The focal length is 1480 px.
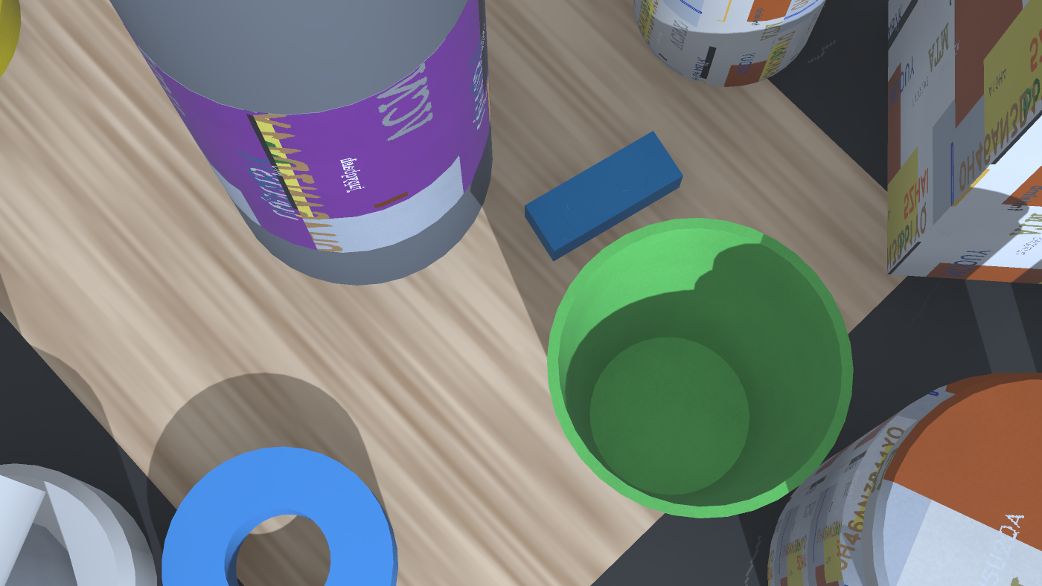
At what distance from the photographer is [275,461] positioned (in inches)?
17.83

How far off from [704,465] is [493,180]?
0.12 metres

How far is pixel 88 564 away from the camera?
0.43 meters

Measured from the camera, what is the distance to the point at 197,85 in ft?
1.09

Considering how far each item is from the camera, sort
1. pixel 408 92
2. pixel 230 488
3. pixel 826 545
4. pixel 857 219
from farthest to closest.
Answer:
1. pixel 857 219
2. pixel 230 488
3. pixel 826 545
4. pixel 408 92

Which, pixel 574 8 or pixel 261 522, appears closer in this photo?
pixel 261 522

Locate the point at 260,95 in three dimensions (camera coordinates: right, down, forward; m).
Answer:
(-0.057, -0.043, 0.326)

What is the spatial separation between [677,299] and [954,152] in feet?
0.30

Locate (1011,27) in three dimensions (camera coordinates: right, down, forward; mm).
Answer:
(122, -66, 369)

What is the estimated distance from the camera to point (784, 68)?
19.91 inches

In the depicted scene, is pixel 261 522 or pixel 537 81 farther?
pixel 537 81

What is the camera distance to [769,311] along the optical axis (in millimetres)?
428

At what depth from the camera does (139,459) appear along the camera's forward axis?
18.58 inches

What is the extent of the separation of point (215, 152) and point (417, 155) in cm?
5.3

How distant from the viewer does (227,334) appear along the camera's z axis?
48.2 cm

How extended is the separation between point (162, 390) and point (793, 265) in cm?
20.8

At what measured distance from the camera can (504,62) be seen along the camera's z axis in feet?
1.66
